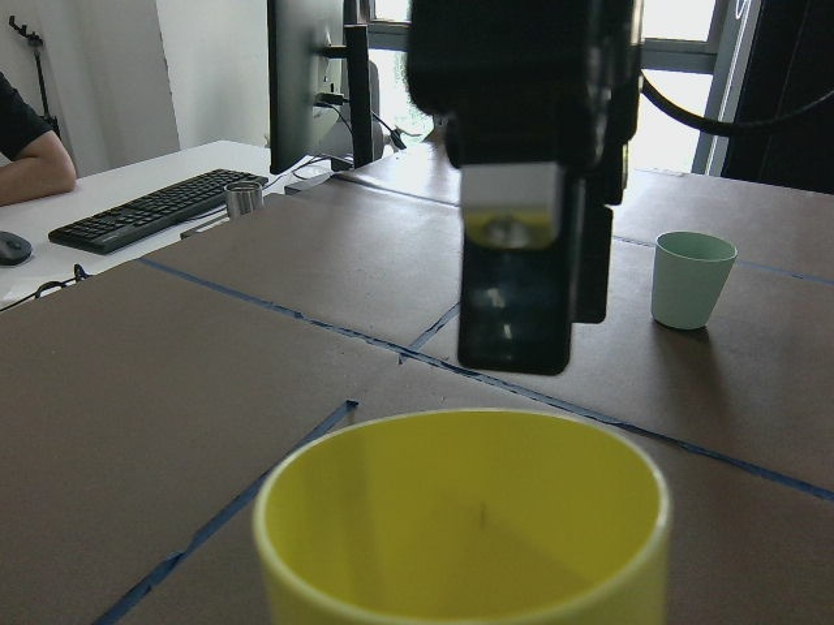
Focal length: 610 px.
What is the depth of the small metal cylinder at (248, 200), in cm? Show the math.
Physical span ≈ 5.2 cm
Edges: (227, 200), (262, 200)
Span in the image = 262 - 227 = 35 px
Distance = focal length · physical span / span in the image = 610 · 5.2 / 35 = 90.6 cm
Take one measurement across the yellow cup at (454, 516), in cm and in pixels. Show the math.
Physical span ≈ 6.9 cm
Edges: (253, 516), (670, 516)
Span in the image = 670 - 253 = 417 px
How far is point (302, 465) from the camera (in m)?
0.12
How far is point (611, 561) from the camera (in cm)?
11.3
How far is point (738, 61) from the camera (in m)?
1.79
